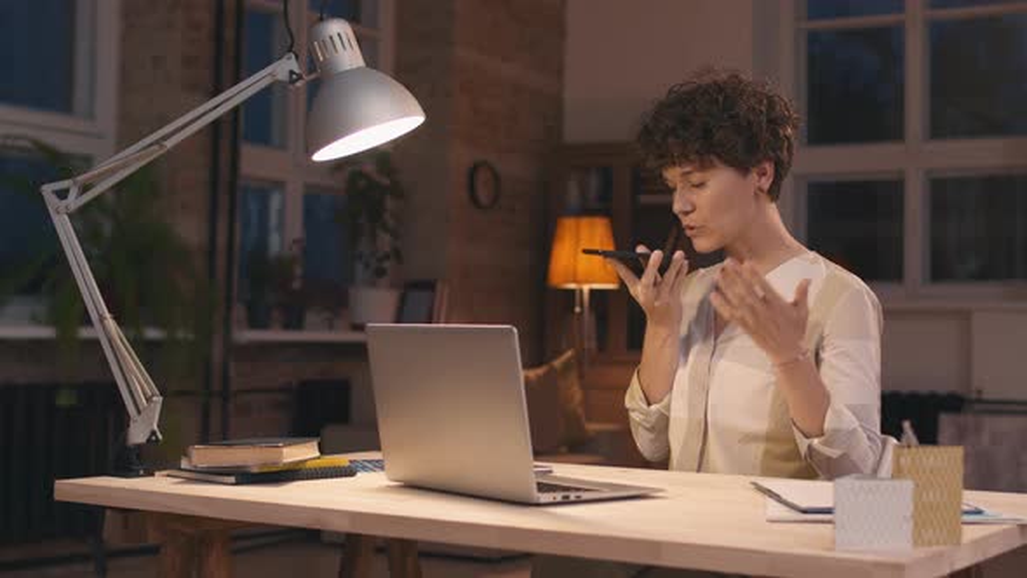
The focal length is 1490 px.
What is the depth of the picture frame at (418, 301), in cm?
718.8
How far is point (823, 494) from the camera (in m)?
2.077
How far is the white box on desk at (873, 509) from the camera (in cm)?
174.3
